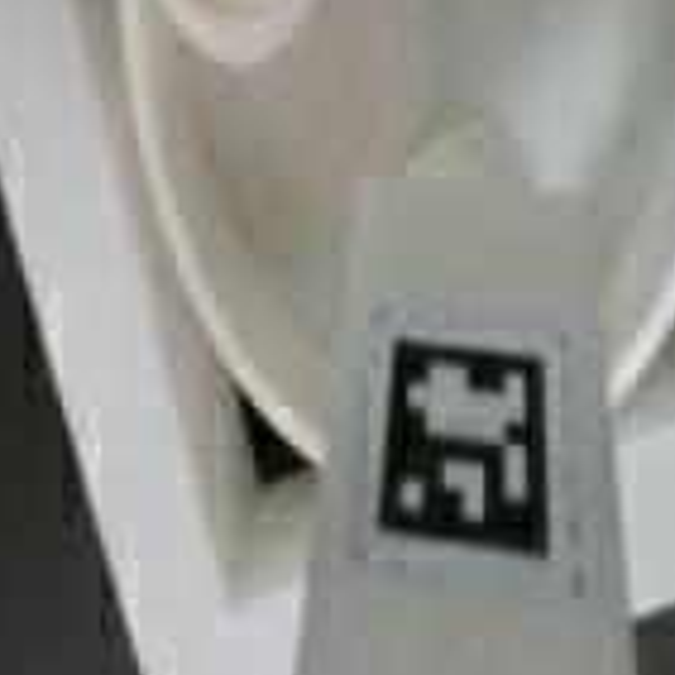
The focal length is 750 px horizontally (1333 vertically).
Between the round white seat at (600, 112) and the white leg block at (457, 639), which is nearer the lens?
The white leg block.

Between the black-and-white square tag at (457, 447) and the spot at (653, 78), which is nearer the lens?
The black-and-white square tag at (457, 447).

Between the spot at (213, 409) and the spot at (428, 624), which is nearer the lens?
The spot at (428, 624).

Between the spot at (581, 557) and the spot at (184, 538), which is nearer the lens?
The spot at (581, 557).

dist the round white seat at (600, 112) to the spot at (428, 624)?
0.081 metres.

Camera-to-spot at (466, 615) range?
0.081 metres.

